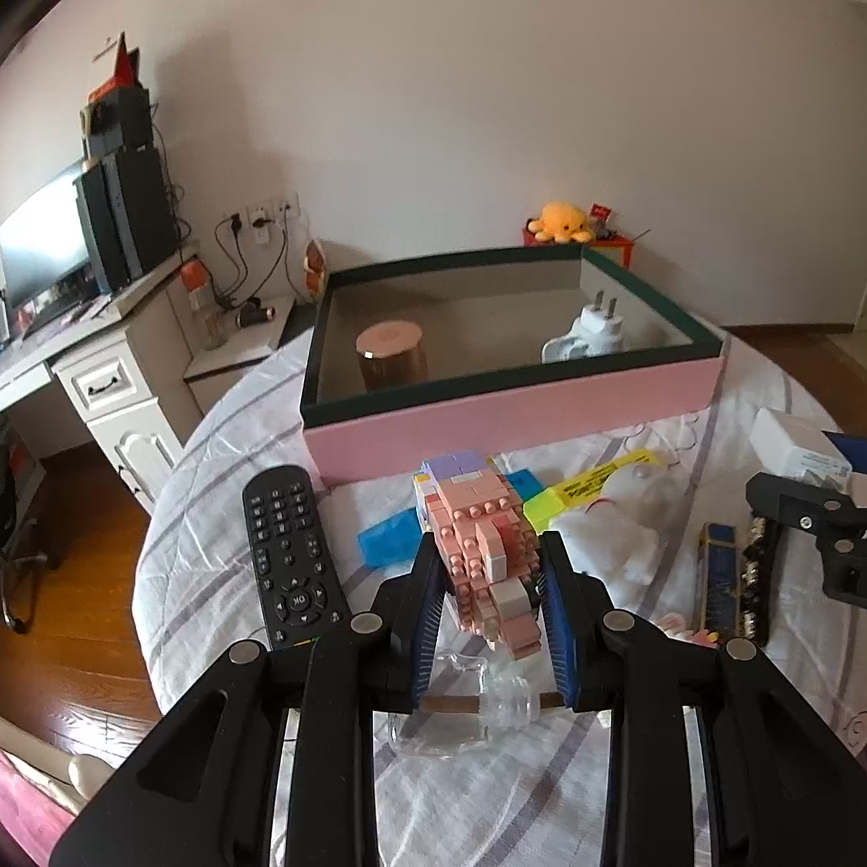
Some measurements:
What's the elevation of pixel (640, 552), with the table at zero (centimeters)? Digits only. 3.4
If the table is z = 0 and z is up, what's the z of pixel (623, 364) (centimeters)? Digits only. 4.7
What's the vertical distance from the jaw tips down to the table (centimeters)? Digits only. 6.1
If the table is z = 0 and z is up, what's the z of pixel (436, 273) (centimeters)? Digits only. 3.7
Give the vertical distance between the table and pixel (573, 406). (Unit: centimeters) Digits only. 2.3
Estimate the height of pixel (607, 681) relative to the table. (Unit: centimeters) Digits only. 10.0
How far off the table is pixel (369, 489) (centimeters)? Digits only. 0.0
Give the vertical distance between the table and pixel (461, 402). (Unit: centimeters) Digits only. 4.0
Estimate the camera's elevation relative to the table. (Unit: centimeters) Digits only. 17.4
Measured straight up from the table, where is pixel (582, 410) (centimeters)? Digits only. 1.9
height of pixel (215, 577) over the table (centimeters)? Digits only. 0.0
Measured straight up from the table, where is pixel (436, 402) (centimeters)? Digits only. 4.2
